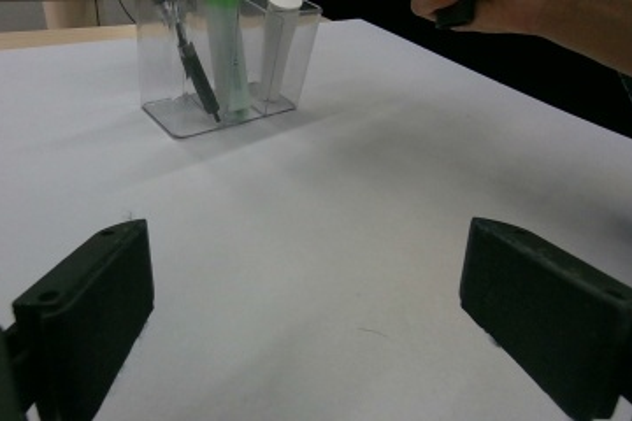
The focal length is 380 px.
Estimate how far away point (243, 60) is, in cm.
27.1
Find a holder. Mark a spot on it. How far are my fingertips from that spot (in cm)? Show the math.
Where the fingertips would meet: pixel (309, 236), depth ≈ 11.4 cm
Holder: pixel (223, 48), depth ≈ 25.3 cm
Forward = object depth - fingertip depth = 25.3 - 11.4 = 13.9 cm
Right of the fingertips ≈ -4.5 cm
Down from the fingertips ≈ -11.6 cm
Straight-line distance = √(forward² + right² + down²) = √(13.9² + (-4.5)² + (-11.6)²) = 18.7 cm
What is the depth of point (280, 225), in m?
0.231
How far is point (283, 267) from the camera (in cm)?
20.6
